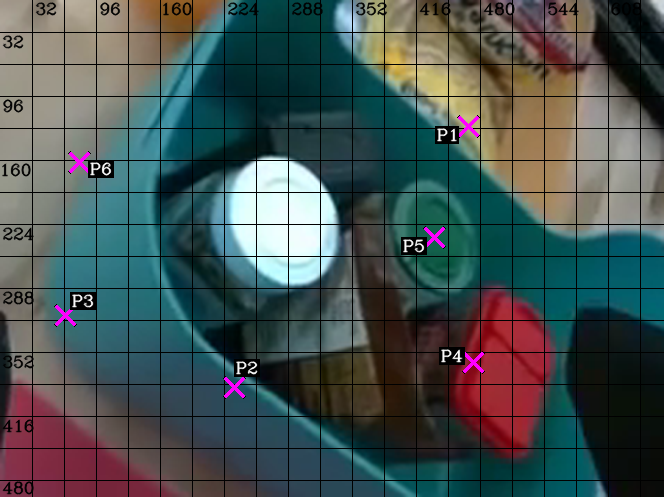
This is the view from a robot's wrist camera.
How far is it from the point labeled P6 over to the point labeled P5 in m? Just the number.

0.153

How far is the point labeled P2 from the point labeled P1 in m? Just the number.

0.272

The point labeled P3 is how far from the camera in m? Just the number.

0.328

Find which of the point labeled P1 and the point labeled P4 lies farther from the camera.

point labeled P1

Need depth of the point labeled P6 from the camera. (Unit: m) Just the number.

0.377

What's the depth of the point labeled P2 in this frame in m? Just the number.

0.266

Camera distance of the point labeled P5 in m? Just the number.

0.350

